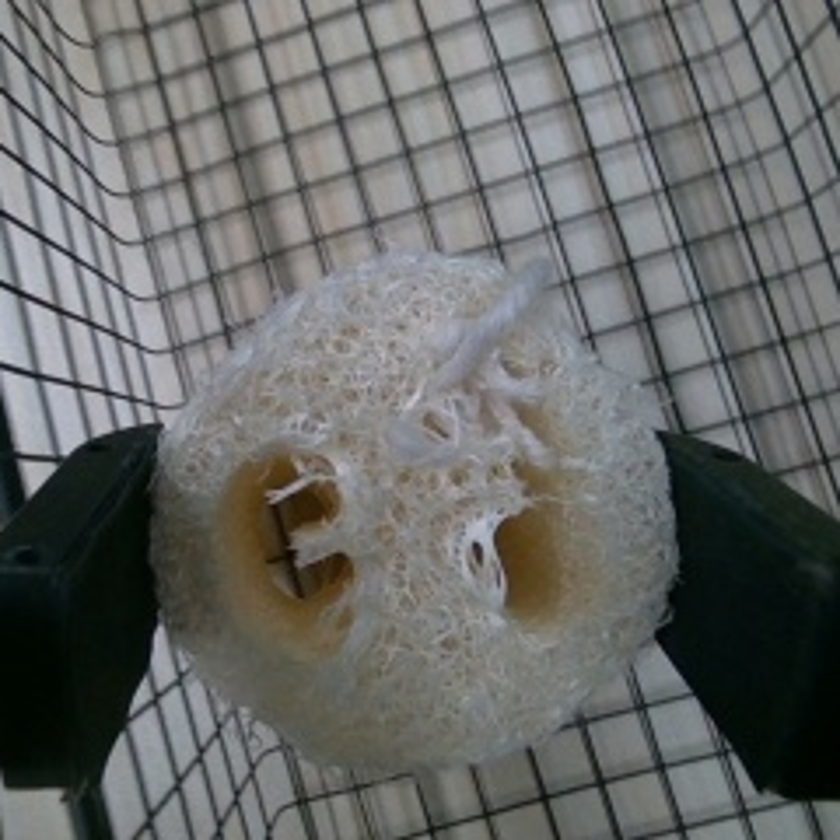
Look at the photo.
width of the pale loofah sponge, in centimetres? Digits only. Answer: 5.1
